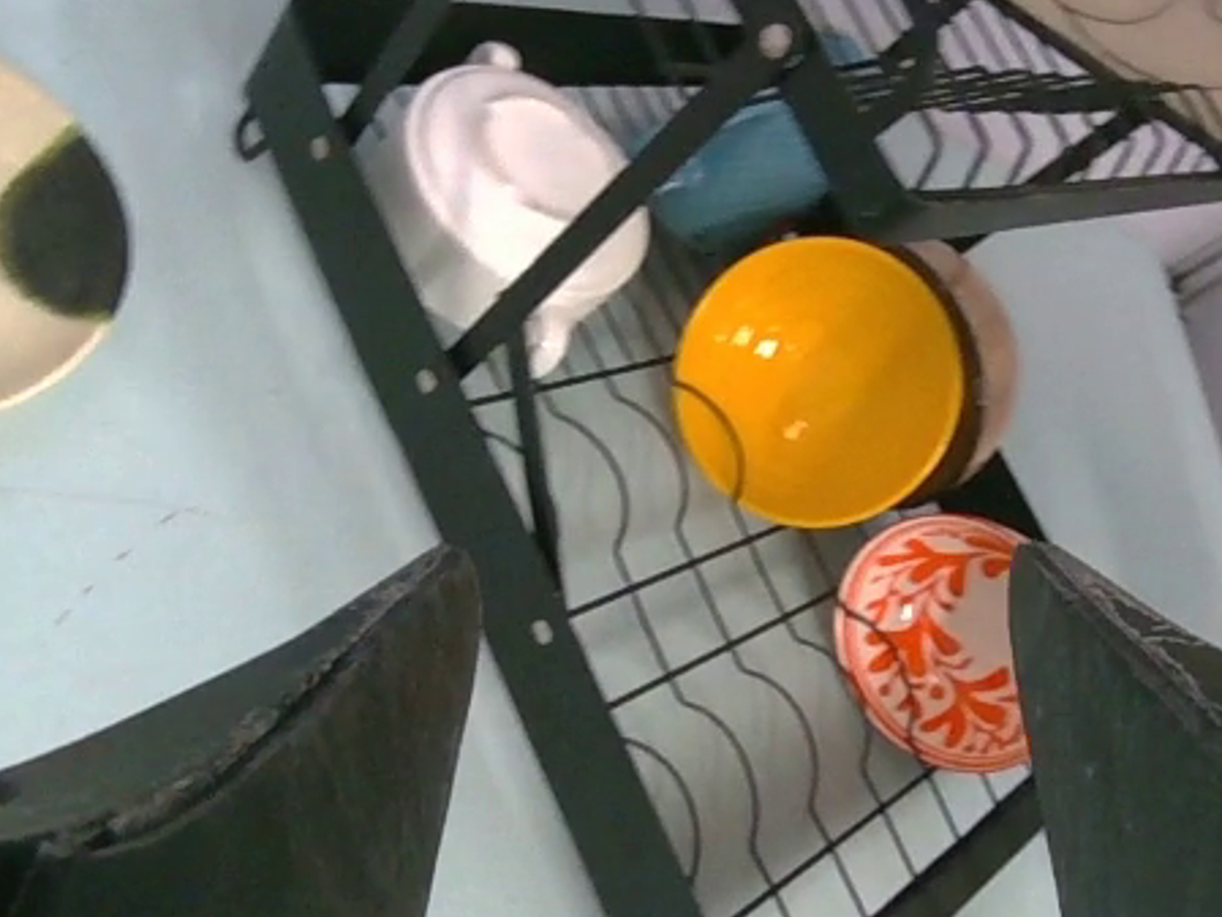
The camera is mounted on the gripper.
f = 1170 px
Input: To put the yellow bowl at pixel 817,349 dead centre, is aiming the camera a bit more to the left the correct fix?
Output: no
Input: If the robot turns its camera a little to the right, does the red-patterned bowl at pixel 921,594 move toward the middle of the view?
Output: yes
